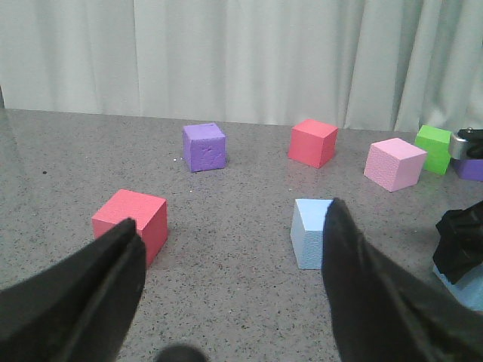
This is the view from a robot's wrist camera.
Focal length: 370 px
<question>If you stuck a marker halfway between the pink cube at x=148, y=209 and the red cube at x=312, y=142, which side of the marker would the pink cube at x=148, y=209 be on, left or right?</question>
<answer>left</answer>
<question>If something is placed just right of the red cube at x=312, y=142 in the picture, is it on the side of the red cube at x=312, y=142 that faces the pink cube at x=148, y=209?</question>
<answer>no</answer>
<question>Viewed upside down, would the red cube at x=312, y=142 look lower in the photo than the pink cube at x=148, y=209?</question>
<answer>yes</answer>
